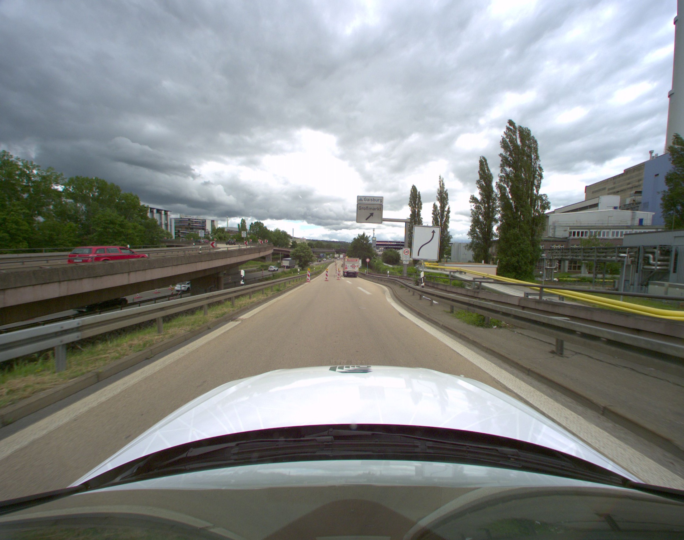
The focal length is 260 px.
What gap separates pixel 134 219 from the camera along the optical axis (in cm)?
6708

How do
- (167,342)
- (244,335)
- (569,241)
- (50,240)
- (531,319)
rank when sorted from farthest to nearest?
1. (569,241)
2. (50,240)
3. (244,335)
4. (167,342)
5. (531,319)

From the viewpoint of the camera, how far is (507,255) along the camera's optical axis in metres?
54.4

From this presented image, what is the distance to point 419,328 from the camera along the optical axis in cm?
661

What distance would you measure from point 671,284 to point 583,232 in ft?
178

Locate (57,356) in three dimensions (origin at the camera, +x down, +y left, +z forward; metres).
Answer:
(1.23, 4.08, 3.61)

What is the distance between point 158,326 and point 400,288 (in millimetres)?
15289

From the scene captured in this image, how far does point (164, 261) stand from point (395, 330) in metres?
15.7

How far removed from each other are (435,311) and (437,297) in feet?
1.52

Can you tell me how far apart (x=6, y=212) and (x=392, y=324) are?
70.2m

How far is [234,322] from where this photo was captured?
7.35m

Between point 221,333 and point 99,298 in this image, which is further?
point 99,298

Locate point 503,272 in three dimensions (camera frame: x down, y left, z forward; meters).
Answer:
(0.80, -34.14, 55.65)

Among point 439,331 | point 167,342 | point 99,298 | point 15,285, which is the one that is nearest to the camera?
point 167,342

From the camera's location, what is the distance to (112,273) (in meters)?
12.6

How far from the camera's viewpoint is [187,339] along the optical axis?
567 centimetres

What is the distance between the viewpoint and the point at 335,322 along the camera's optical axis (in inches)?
289

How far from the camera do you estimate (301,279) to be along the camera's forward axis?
1141 inches

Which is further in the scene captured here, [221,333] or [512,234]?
[512,234]

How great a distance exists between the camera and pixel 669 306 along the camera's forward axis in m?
30.2

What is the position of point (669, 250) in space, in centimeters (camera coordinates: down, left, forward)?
(-246, -4379, 3472)

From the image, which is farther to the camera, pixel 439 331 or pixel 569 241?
pixel 569 241

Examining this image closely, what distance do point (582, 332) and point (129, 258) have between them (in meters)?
19.8
